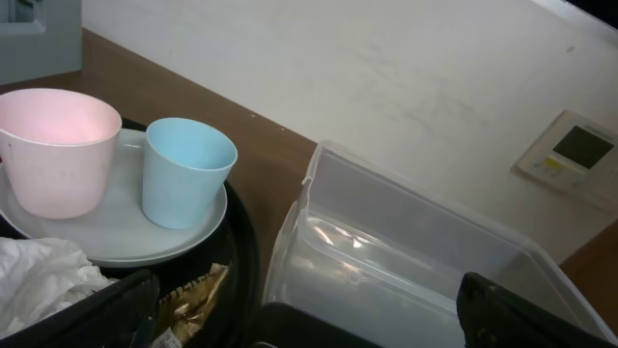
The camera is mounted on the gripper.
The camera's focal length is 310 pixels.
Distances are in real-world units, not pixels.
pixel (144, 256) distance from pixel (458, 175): 58 centimeters
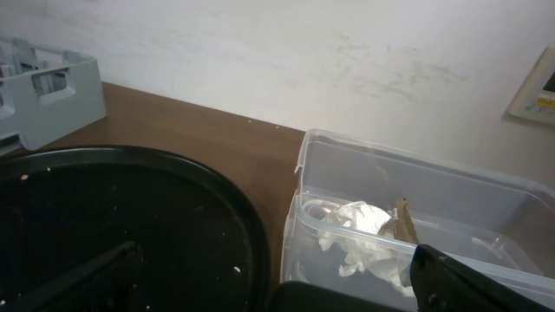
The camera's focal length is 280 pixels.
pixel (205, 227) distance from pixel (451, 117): 53 centimeters
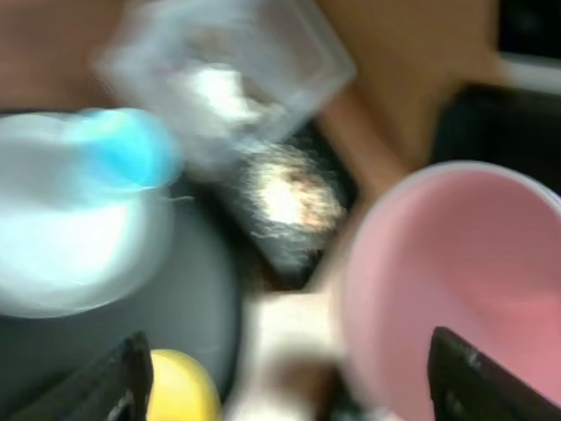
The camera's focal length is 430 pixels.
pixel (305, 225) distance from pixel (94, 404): 57 centimeters
